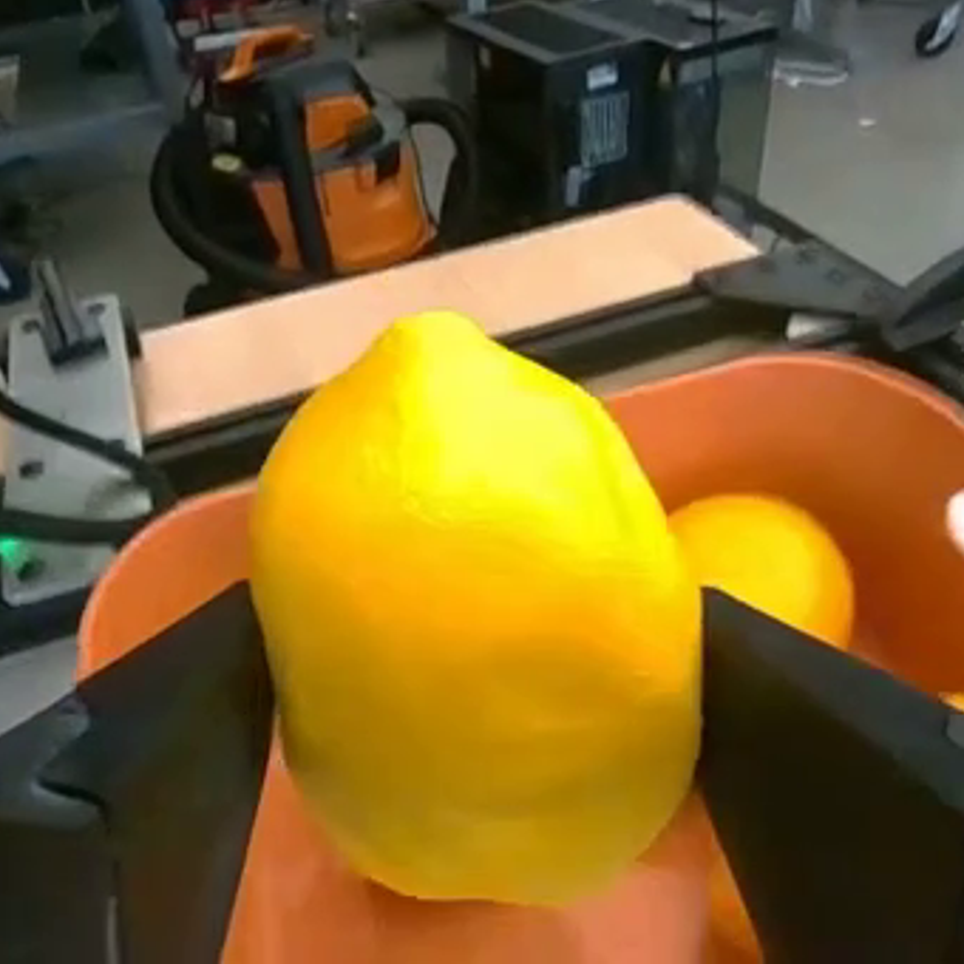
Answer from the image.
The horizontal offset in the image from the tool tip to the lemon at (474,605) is 3 mm left.
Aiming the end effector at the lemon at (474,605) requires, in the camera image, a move up.
